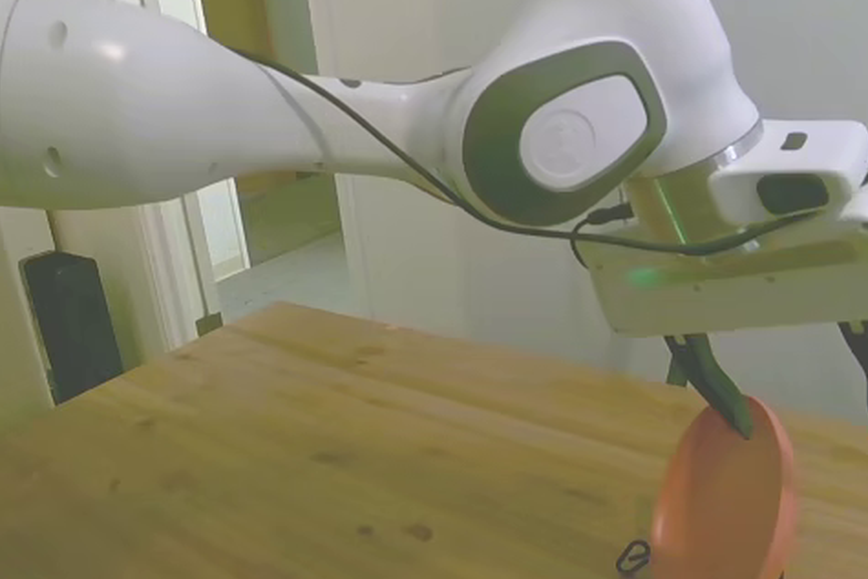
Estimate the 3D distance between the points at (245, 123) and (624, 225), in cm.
25.8
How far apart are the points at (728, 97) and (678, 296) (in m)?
0.139
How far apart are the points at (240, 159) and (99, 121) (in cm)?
10.6
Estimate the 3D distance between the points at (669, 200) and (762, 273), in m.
0.077
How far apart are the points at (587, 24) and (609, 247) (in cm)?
16.8
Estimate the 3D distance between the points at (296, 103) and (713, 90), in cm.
24.1
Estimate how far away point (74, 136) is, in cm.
31.9
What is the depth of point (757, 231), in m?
0.412
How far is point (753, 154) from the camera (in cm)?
39.3
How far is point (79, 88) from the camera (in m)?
0.316
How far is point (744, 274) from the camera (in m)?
0.432
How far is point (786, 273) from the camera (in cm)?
41.5
